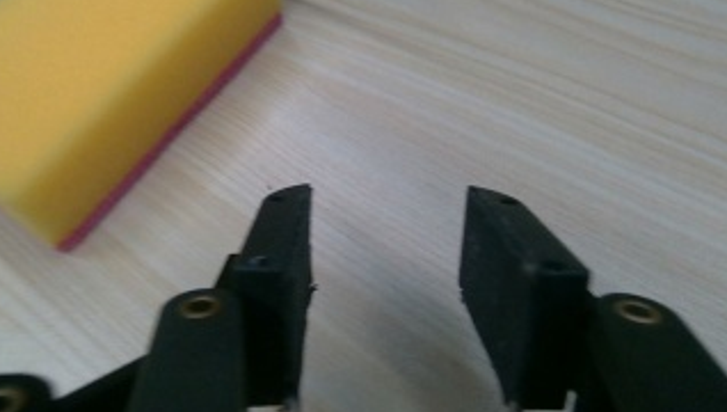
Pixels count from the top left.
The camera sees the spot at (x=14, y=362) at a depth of 128 millimeters.
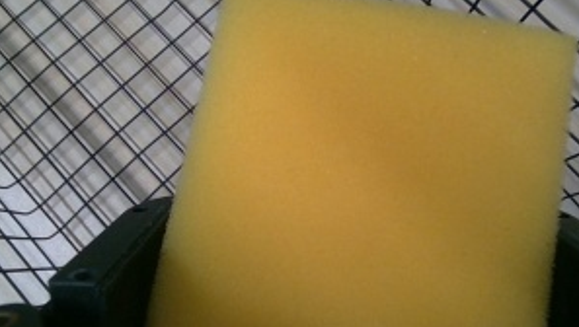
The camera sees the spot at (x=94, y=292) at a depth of 60 millimeters.
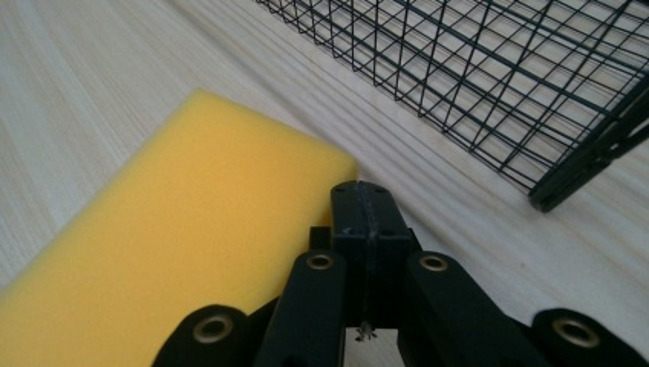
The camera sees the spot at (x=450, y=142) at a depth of 139 millimeters.
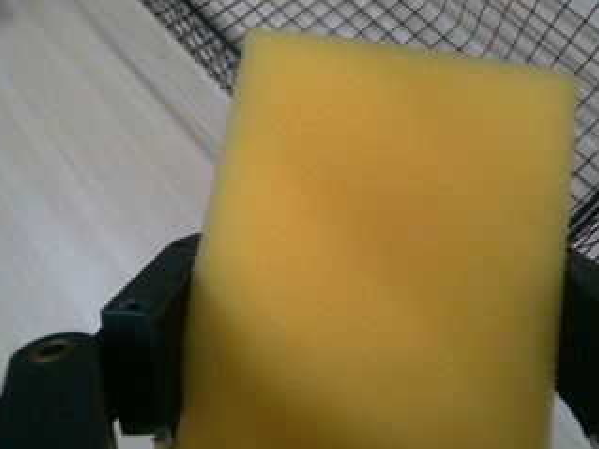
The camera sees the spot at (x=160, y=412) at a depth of 69 millimeters.
